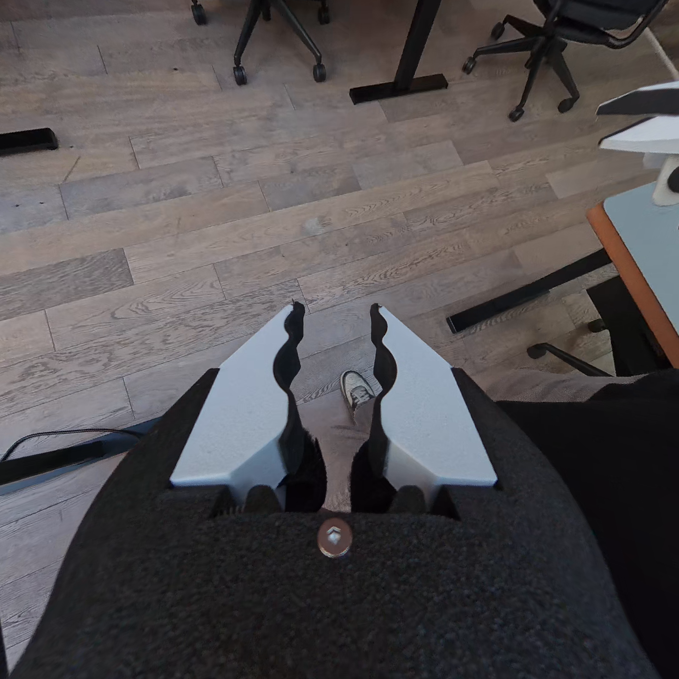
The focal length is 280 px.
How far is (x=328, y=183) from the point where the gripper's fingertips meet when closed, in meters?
1.387

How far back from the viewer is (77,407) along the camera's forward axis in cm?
98.5

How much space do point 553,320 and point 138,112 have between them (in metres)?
2.132

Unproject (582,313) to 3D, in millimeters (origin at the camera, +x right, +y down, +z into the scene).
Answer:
(1214, -128, 1424)

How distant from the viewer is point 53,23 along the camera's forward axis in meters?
1.273

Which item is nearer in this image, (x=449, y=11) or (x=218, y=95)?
(x=218, y=95)

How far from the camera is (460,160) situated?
1502mm

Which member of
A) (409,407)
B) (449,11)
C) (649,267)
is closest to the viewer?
(409,407)

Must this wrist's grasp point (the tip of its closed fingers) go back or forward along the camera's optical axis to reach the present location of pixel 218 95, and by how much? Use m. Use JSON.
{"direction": "forward", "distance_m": 1.187}

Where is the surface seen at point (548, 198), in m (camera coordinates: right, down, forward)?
(1.137, -0.768, 1.548)

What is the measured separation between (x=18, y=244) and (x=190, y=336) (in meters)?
0.712

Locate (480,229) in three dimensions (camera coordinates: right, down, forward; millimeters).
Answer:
(707, -553, 1429)

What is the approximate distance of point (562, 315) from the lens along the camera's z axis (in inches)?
55.15

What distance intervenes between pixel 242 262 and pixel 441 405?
1.240 meters

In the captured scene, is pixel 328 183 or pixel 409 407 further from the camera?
pixel 328 183

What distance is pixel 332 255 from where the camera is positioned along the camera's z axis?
1.266 meters

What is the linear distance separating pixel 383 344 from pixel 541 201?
76.21 inches

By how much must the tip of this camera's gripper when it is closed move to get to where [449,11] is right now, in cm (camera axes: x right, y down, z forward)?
(66.4, -197.0, 156.9)

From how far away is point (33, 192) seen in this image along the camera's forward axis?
1108 millimetres

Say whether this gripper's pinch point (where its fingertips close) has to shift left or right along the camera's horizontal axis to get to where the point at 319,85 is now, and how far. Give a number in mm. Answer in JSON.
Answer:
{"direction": "left", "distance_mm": 102}

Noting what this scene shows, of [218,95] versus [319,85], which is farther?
[319,85]

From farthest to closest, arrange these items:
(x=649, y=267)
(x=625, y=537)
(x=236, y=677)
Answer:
1. (x=649, y=267)
2. (x=625, y=537)
3. (x=236, y=677)

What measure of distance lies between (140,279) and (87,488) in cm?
74.7

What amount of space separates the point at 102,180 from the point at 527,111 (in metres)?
2.232

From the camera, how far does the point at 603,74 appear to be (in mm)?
1856

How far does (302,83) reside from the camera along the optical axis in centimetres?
143.5

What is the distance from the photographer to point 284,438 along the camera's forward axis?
7.1 cm
